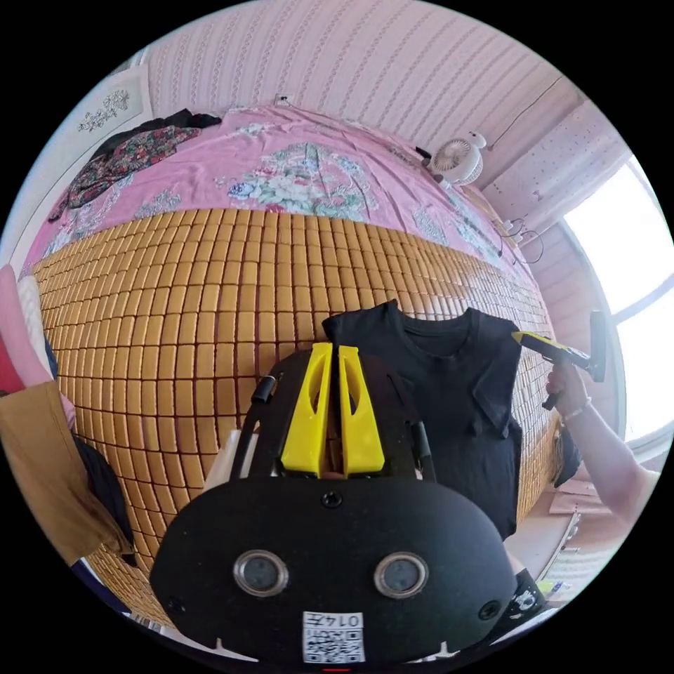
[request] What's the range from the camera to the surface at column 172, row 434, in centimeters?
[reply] 15cm
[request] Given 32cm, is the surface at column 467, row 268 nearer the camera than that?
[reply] no
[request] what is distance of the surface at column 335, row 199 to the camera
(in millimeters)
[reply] 341mm
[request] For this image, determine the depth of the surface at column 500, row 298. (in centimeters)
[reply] 46cm
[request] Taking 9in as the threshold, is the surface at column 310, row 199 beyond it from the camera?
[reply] yes
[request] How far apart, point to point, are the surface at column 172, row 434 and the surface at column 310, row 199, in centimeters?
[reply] 43cm
